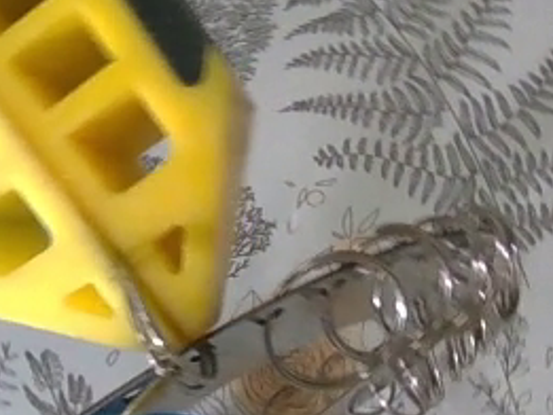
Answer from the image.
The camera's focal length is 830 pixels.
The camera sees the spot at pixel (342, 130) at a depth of 28.4 cm.
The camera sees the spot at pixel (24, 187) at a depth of 10.3 cm.
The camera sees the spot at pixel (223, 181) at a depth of 10.8 cm.
